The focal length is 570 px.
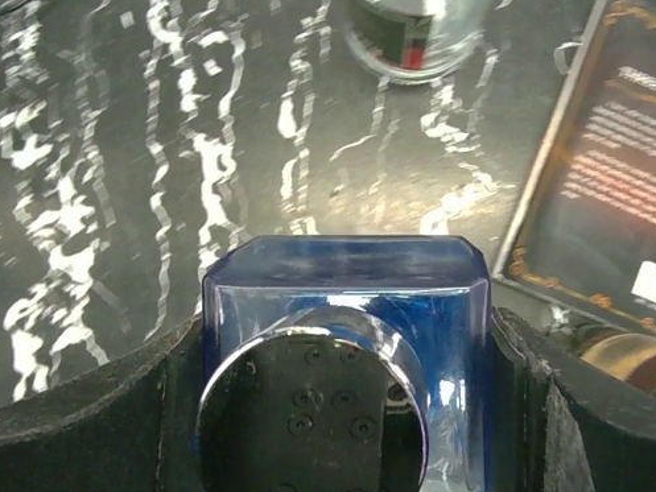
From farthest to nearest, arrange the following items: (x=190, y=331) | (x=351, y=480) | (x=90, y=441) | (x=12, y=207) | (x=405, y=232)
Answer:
1. (x=12, y=207)
2. (x=405, y=232)
3. (x=190, y=331)
4. (x=351, y=480)
5. (x=90, y=441)

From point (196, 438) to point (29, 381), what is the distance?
14.21 inches

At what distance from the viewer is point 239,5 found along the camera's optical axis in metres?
0.408

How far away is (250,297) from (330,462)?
0.137 feet

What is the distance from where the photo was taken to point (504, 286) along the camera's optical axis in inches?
15.07

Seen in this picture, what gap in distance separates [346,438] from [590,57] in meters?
0.360

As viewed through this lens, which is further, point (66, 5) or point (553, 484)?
point (66, 5)

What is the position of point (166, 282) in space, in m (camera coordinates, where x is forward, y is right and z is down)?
(0.404, -0.109, 0.025)

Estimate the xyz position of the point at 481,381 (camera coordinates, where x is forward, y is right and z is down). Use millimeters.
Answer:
(123, 34, 30)

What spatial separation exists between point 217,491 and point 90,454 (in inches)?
1.26

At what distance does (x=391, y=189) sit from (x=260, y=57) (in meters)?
0.130

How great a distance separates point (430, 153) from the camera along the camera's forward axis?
0.391 meters

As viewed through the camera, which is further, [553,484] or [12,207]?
[12,207]

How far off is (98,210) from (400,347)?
1.142 ft

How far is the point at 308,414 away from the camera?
100mm

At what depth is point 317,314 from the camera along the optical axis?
0.116 metres

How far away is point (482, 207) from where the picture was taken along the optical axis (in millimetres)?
385

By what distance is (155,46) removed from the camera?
41.3cm

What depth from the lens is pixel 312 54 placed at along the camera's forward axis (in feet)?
1.318

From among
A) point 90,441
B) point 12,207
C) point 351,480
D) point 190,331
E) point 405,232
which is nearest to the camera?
point 90,441

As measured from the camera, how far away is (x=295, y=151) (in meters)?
0.400

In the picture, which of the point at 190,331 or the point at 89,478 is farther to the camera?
the point at 190,331

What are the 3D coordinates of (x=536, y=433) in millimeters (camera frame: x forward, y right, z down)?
(93, 35, 32)
